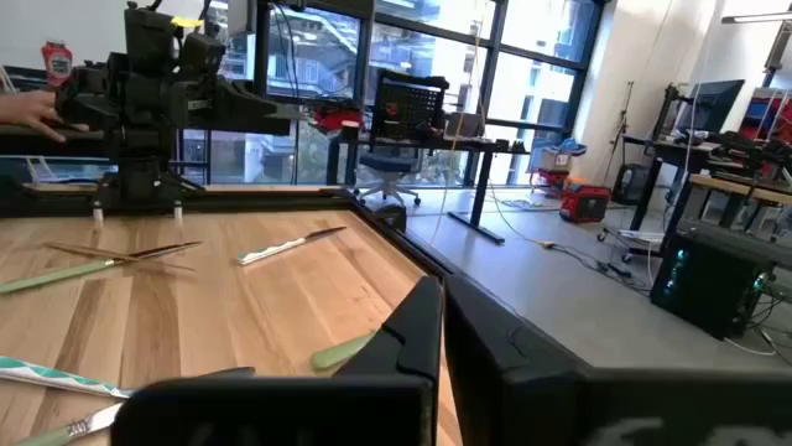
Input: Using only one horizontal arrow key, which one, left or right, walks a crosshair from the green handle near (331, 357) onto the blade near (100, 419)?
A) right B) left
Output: B
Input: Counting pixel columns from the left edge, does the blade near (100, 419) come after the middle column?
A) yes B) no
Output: B
